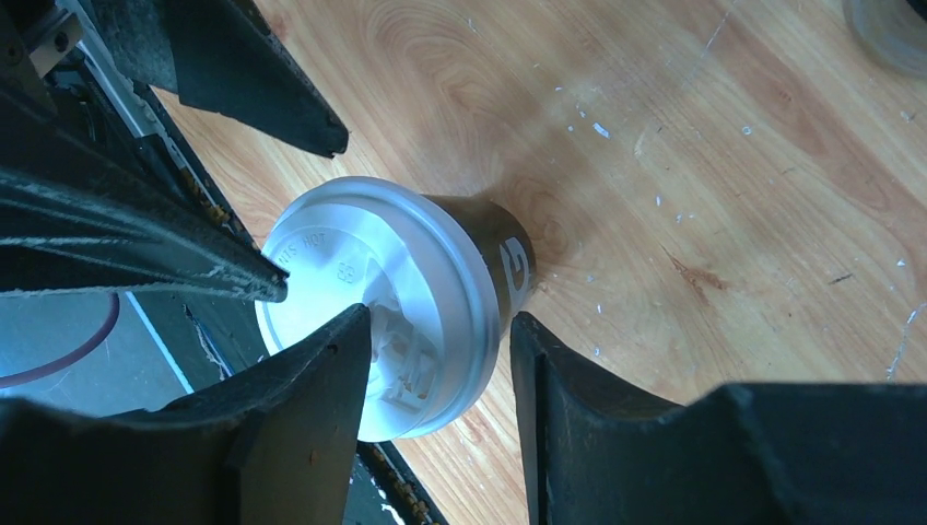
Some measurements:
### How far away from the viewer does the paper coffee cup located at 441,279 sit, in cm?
13.3 centimeters

